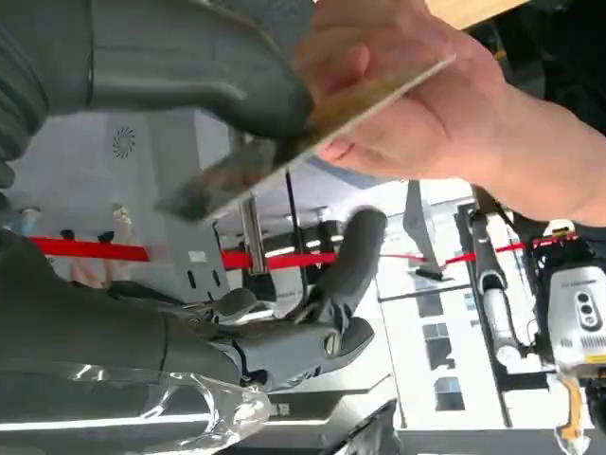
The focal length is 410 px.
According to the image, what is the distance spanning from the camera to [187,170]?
118.8 centimetres

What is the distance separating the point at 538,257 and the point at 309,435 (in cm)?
418.4

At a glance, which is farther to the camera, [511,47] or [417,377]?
[417,377]

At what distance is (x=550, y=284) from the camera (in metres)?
1.530

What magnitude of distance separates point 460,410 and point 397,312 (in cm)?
141.5

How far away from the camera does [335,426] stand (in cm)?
488.4

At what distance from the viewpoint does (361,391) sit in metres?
5.059

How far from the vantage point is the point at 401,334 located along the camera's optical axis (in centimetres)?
561.1

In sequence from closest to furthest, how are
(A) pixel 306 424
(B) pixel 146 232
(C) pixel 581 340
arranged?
(B) pixel 146 232 → (C) pixel 581 340 → (A) pixel 306 424

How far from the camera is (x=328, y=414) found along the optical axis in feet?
16.312

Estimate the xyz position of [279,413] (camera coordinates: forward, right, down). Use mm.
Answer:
(5219, -302, 2392)

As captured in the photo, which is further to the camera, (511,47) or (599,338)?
(599,338)

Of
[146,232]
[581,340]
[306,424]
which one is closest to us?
[146,232]

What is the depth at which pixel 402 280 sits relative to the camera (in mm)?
5662

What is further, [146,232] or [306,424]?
[306,424]

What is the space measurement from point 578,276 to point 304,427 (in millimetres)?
4341

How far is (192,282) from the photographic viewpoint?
1.043 metres

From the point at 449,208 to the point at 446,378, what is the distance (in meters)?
2.188

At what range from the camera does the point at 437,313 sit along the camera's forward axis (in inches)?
212.75

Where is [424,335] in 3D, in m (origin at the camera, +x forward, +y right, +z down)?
(5.463, 1.605, 1.425)

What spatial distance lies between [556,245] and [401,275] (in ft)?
13.387

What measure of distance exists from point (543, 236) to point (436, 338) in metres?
4.054

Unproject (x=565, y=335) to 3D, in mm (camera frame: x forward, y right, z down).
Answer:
(1480, 935, 384)
